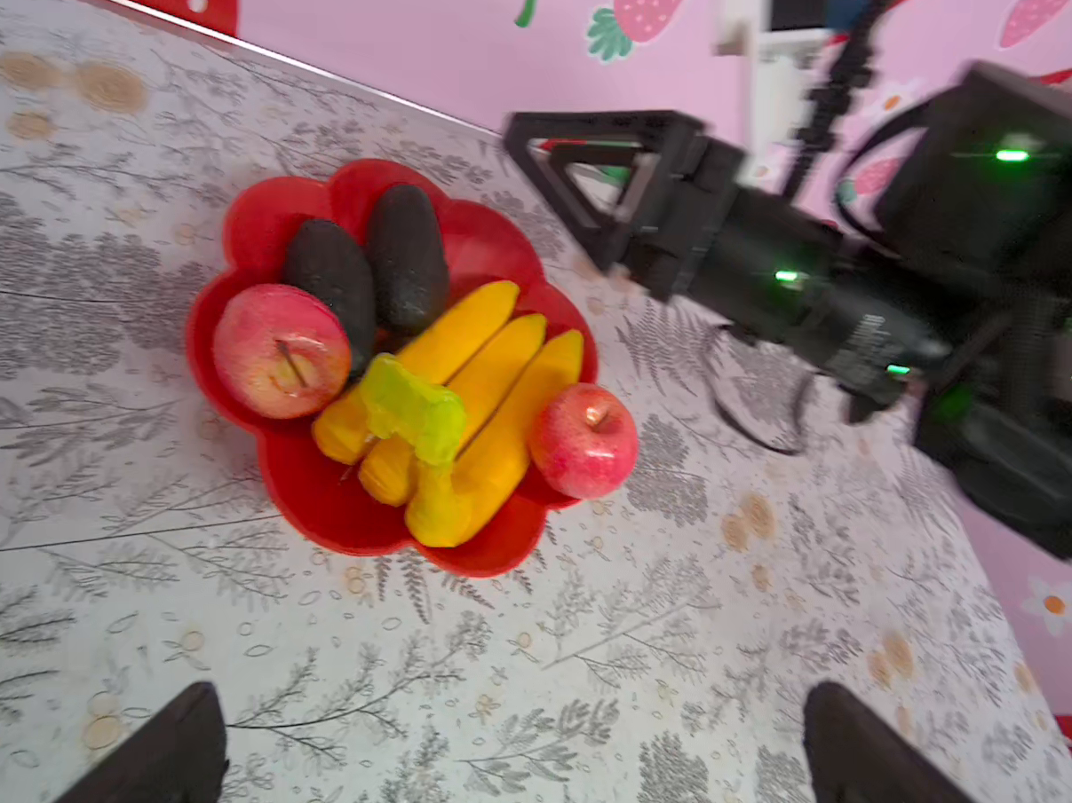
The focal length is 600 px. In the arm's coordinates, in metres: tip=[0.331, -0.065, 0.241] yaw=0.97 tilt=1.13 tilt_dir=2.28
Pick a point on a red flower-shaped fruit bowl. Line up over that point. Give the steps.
Red flower-shaped fruit bowl: at (322, 499)
Where the gripper would land: (259, 779)
Error right in the image ≈ -0.002 m
Error up in the image ≈ 0.104 m
Image right, in the arm's axes = (cos(yaw), sin(yaw)) = (cos(0.97), sin(0.97)) = (0.565, 0.825)
Image up, in the arm's axes = (-sin(yaw), cos(yaw)) = (-0.825, 0.565)
Move = error right × image right + error up × image up = -0.002 × (0.565, 0.825) + 0.104 × (-0.825, 0.565) = (-0.087, 0.057) m
New position = tip + move = (0.331, -0.065) + (-0.087, 0.057) = (0.244, -0.008) m
Distance to move = √((-0.087)² + 0.057²) = 0.104 m
Lined up before the move (within 0.02 m)? 0.104 ≥ 0.02, so no
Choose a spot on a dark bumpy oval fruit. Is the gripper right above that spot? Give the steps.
Dark bumpy oval fruit: at (405, 245)
Where the gripper would land: (259, 779)
Error right in the image ≈ 0.017 m
Error up in the image ≈ 0.260 m
Image right, in the arm's axes = (cos(yaw), sin(yaw)) = (cos(0.97), sin(0.97)) = (0.565, 0.825)
Image up, in the arm's axes = (-sin(yaw), cos(yaw)) = (-0.825, 0.565)
Move = error right × image right + error up × image up = 0.017 × (0.565, 0.825) + 0.260 × (-0.825, 0.565) = (-0.205, 0.161) m
New position = tip + move = (0.331, -0.065) + (-0.205, 0.161) = (0.126, 0.096) m
Distance to move = √((-0.205)² + 0.161²) = 0.261 m
Lined up (within 0.02 m)? 0.261 ≥ 0.02, so no
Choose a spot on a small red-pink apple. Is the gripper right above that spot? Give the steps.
Small red-pink apple: at (583, 444)
Where the gripper would land: (259, 779)
Error right in the image ≈ 0.123 m
Error up in the image ≈ 0.144 m
Image right, in the arm's axes = (cos(yaw), sin(yaw)) = (cos(0.97), sin(0.97)) = (0.565, 0.825)
Image up, in the arm's axes = (-sin(yaw), cos(yaw)) = (-0.825, 0.565)
Move = error right × image right + error up × image up = 0.123 × (0.565, 0.825) + 0.144 × (-0.825, 0.565) = (-0.049, 0.183) m
New position = tip + move = (0.331, -0.065) + (-0.049, 0.183) = (0.282, 0.118) m
Distance to move = √((-0.049)² + 0.183²) = 0.189 m
Lined up (within 0.02 m)? 0.189 ≥ 0.02, so no
